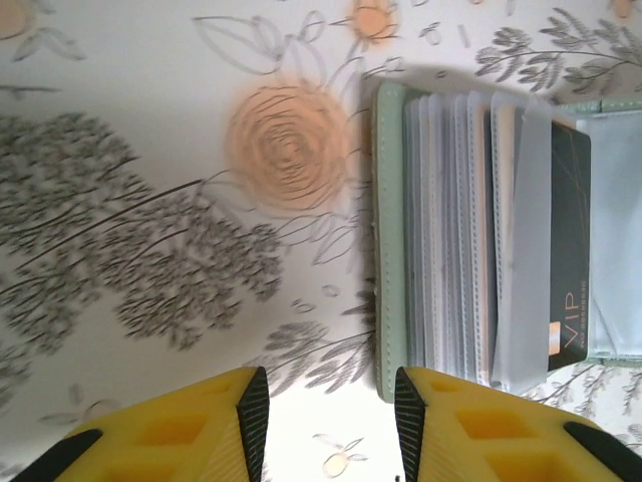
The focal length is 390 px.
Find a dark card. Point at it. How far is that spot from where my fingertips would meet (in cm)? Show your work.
Where the fingertips would meet: at (332, 384), depth ≈ 9.4 cm
Dark card: at (567, 252), depth ≈ 13.8 cm
Ahead = object depth - fingertip depth = 13.8 - 9.4 = 4.4 cm
Right of the fingertips ≈ 8.5 cm
Down from the fingertips ≈ -3.0 cm
Total distance = √(ahead² + right² + down²) = √(4.4² + 8.5² + (-3.0)²) = 10.0 cm
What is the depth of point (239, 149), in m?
0.116
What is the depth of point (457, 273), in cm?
12.4
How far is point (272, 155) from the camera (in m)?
0.119
